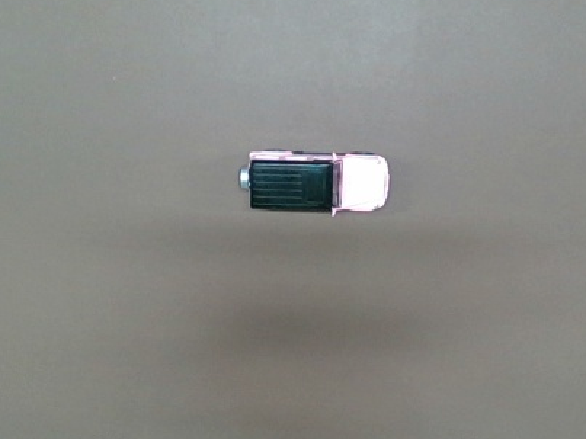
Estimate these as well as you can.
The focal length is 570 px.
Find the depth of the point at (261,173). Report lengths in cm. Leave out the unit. 50.1
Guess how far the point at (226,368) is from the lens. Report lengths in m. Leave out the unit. 0.573
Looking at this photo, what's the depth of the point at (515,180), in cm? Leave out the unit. 51.1
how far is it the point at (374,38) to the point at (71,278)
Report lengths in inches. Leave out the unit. 14.4
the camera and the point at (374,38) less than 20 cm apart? nope
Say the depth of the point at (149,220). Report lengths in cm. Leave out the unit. 54.5
